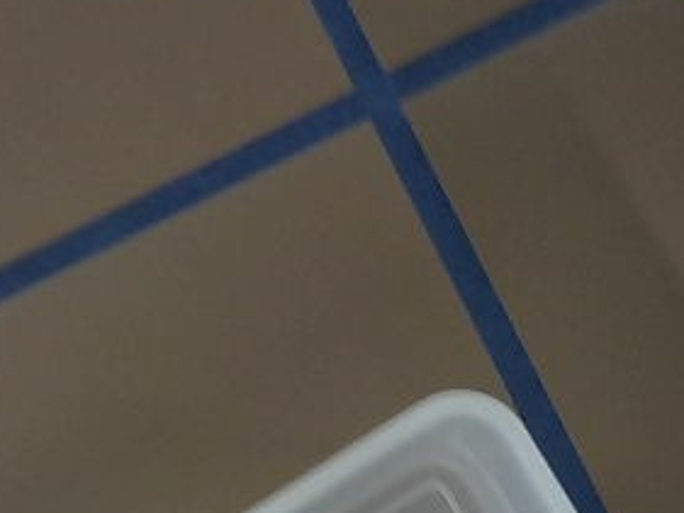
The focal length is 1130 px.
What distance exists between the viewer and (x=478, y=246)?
1.229ft

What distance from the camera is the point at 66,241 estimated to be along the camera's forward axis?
1.278 feet

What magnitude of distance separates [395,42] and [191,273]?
104 mm

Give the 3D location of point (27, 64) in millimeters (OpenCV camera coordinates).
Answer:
(-111, -68, 406)

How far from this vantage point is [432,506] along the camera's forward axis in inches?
14.20

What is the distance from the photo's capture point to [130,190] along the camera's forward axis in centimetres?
39.3

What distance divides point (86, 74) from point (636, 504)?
23.6 cm

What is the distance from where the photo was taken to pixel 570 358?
1.196 ft

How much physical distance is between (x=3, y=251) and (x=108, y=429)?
7.4 centimetres

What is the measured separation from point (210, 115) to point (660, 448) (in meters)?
0.186

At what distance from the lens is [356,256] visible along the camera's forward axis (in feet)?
1.243

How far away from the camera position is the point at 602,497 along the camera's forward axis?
0.355m

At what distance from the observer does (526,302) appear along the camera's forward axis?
14.55 inches

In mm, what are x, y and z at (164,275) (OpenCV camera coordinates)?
(-61, 7, 385)

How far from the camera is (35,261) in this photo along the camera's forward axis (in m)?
0.389

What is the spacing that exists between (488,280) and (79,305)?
5.47 inches

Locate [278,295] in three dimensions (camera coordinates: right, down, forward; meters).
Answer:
(-0.021, 0.013, 0.380)

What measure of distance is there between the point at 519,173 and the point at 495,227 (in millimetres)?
19
